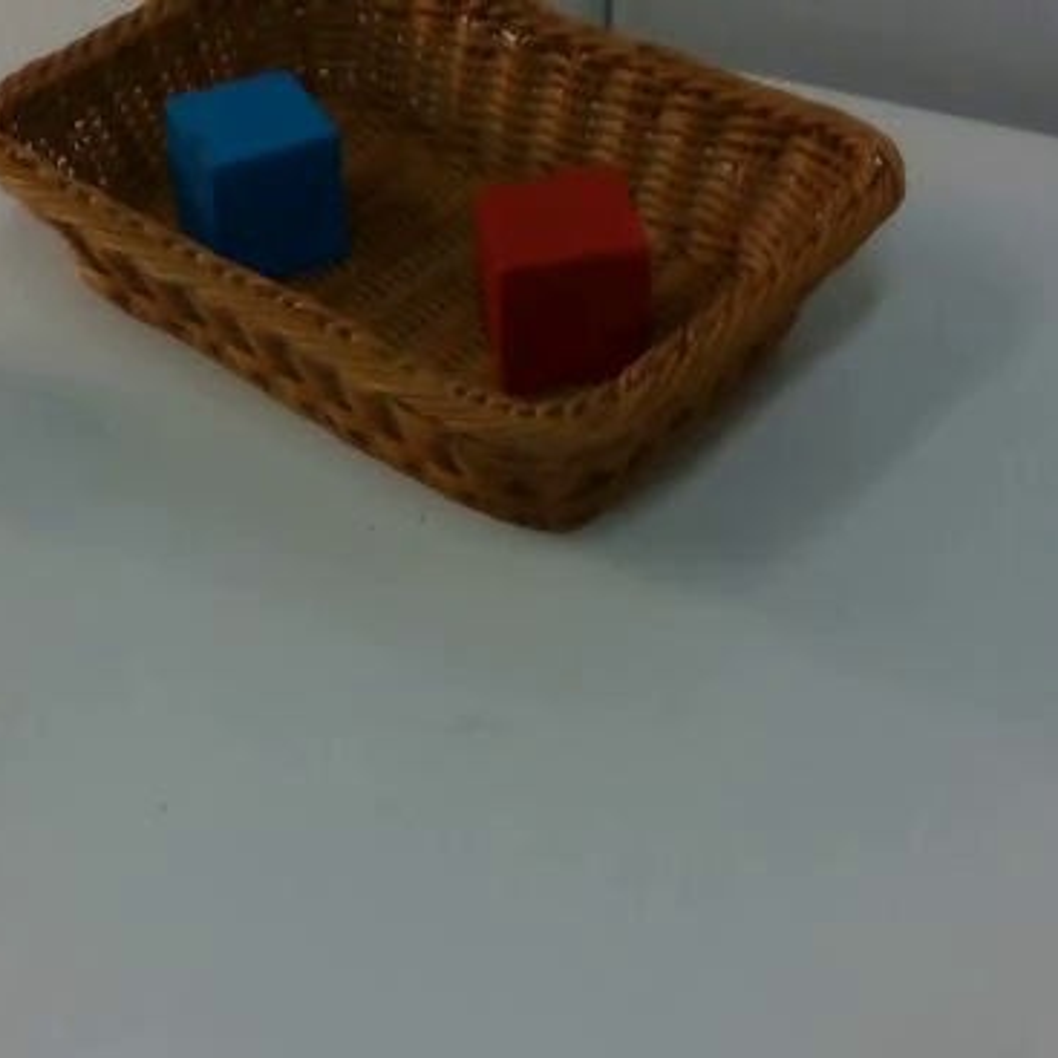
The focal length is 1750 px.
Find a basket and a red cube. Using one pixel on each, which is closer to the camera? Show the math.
Basket: at (456, 99), depth ≈ 68.0 cm
Red cube: at (566, 252), depth ≈ 55.3 cm
Compare the depths: 55.3 < 68.0
Closer to the camera: red cube
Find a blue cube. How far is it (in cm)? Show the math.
Location: (258, 159)
Edges: (176, 192), (340, 163)
Span in pixels = sqrt((340 - 176)^2 + (192 - 163)^2) = 167 px
Actual span ≈ 6.2 cm
Depth = focal length * actual span / span in pixels = 1750 * 6.2 / 167 = 65.0 cm
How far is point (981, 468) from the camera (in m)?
0.569
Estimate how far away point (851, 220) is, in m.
0.548
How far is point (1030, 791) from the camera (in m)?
0.482
